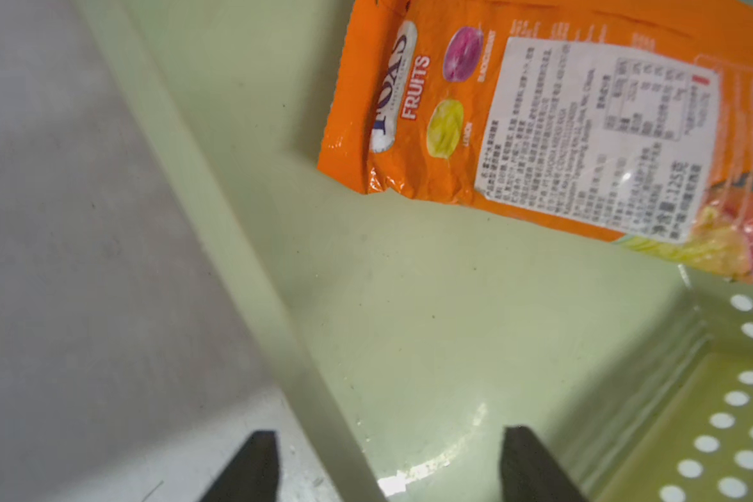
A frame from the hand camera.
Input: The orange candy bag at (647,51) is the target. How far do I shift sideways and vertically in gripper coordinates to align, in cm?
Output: 8.1 to the right and 6.6 up
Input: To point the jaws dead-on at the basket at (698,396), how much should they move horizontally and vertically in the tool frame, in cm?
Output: 16.2 to the right and 9.1 down
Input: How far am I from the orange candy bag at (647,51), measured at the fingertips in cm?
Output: 12.5
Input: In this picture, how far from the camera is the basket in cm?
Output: 21.3
